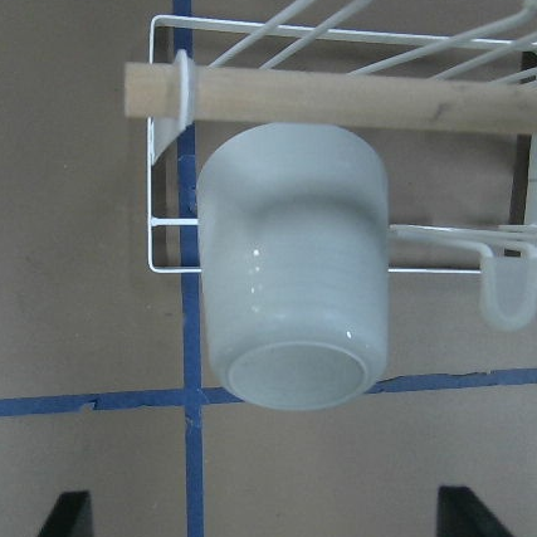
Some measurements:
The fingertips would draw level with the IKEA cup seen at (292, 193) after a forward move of 4.1cm.
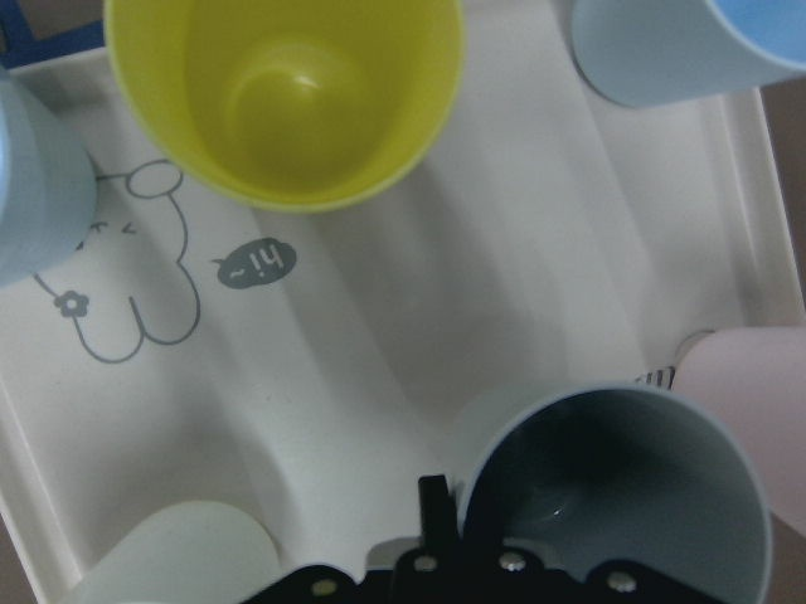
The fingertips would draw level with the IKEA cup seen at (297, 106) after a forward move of 5.8cm.
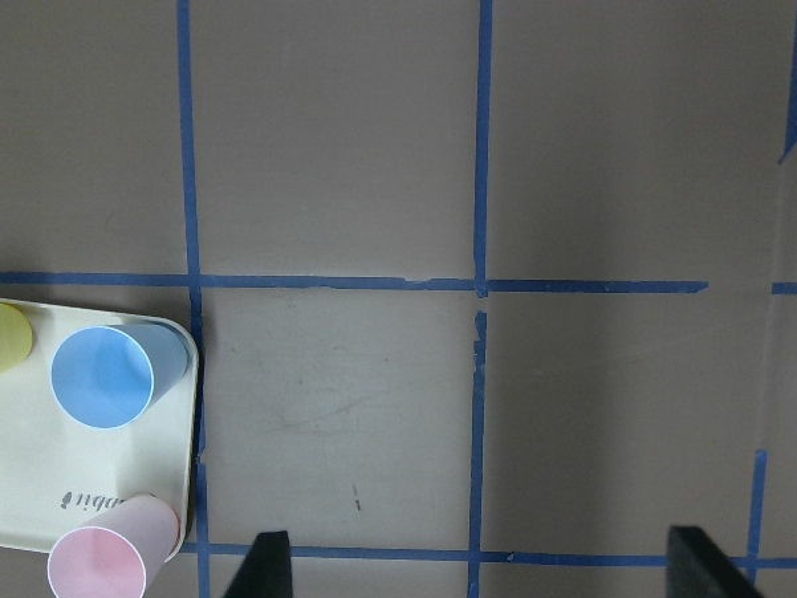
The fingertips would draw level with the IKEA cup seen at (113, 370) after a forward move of 34.0cm.
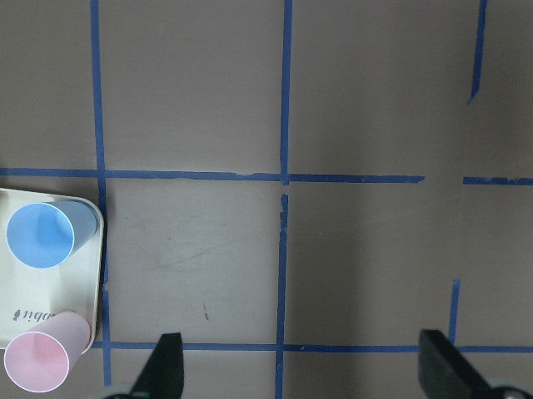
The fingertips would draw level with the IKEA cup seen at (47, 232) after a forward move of 32.5cm.
